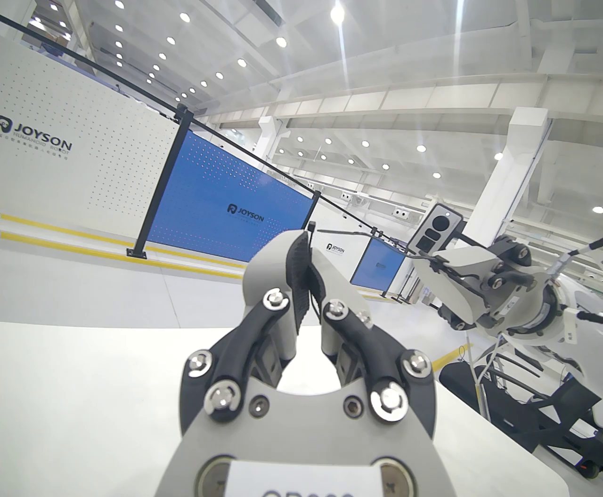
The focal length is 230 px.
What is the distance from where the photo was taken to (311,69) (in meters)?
4.833

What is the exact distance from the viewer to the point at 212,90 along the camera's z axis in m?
6.164

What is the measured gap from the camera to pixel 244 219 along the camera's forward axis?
2183 millimetres

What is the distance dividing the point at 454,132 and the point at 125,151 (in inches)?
207.26

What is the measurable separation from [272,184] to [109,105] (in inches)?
50.53

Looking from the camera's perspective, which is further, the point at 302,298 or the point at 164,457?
the point at 164,457

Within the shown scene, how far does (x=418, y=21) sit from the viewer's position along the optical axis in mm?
3105

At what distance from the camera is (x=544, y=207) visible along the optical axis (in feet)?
14.072

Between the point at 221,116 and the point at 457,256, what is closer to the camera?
the point at 457,256

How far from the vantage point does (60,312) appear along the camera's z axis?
0.968 metres

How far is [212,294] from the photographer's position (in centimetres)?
178.5

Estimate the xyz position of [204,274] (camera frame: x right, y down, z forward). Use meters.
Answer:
(-0.937, 0.231, 2.052)

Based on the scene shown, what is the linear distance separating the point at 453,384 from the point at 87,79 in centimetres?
252.0

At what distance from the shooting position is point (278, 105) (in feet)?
19.407

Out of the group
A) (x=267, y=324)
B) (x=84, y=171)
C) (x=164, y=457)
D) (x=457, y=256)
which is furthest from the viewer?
(x=84, y=171)

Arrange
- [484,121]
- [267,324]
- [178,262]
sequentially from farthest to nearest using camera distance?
[484,121] > [178,262] > [267,324]

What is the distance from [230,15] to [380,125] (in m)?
3.797

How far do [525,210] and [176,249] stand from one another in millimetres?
6354

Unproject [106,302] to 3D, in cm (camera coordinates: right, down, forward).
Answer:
(-108.8, 29.0, 117.1)

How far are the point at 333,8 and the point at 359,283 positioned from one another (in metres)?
4.488

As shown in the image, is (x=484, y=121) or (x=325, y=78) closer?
(x=484, y=121)

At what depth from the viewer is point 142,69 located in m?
5.731

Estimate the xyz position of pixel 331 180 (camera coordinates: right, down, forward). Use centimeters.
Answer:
(71.7, -192.7, 628.1)
